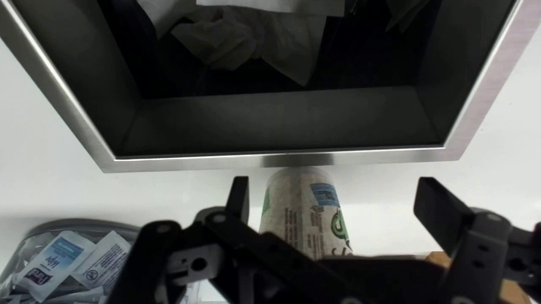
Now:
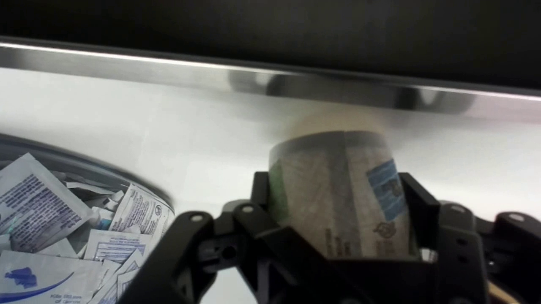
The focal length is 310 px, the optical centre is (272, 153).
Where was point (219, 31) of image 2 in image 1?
[228, 140]
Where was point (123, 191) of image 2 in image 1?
hidden
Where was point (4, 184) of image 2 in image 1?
[99, 252]
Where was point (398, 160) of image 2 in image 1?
[341, 195]
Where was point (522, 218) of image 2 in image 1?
on the gripper
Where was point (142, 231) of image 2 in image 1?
hidden
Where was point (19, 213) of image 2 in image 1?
[109, 271]
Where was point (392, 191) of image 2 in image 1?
moved
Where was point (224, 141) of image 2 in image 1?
hidden
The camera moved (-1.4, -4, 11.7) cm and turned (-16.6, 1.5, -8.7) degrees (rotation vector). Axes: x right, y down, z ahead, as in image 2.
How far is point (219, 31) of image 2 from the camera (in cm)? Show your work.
Match in image 1: (228, 140)
Lens distortion: small
Without the rotation = (228, 140) rotated by (16.6, -1.5, 8.7) degrees = (227, 39)
Disparity in x = 227 − 219 = 8 px, too small to triangulate
Depth by eye ≈ 12.2 cm
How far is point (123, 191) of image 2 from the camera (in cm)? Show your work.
Match in image 1: hidden, so can't triangulate
Depth by eye ≈ 24.5 cm
